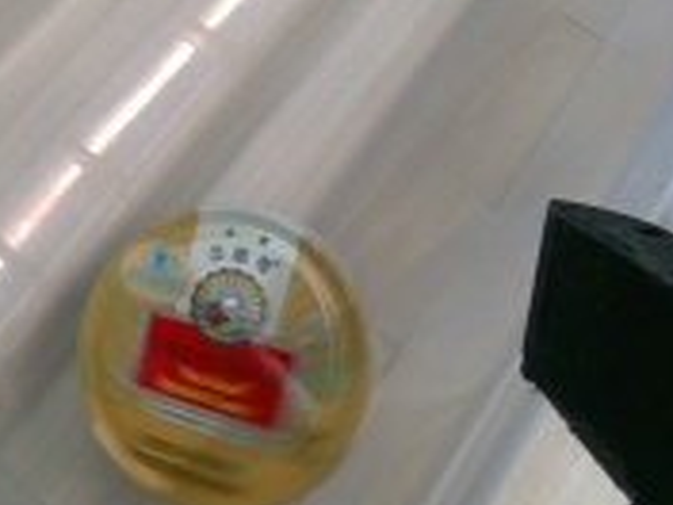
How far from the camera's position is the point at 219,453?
19.8 cm

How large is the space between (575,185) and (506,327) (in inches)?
1.95

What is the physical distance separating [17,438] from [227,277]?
7.2 centimetres

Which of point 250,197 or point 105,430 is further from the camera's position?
point 250,197

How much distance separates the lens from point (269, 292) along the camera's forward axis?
204 mm

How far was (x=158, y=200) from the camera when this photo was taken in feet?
0.775

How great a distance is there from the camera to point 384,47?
0.870 feet

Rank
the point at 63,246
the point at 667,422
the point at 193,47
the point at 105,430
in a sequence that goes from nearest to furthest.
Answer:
1. the point at 667,422
2. the point at 105,430
3. the point at 63,246
4. the point at 193,47

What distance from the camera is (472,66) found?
0.270 meters

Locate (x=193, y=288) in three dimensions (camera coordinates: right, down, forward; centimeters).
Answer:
(-3.5, 0.9, 20.2)

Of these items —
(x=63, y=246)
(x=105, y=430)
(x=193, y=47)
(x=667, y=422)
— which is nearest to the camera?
(x=667, y=422)

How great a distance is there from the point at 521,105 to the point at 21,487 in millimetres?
184

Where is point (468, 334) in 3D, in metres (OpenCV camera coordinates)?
(0.035, 0.022, 0.245)

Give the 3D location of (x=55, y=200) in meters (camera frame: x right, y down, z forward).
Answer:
(-0.081, -0.015, 0.230)

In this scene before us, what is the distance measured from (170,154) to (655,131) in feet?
0.484

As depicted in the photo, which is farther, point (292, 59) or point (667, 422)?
point (292, 59)

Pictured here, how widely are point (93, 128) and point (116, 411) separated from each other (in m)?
0.088

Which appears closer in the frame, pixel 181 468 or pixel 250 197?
pixel 181 468

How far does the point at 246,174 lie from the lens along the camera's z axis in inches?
9.61

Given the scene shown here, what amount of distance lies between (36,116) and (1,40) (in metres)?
0.029

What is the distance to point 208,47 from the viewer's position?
25.3cm

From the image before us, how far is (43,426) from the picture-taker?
213 mm

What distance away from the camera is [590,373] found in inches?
3.79
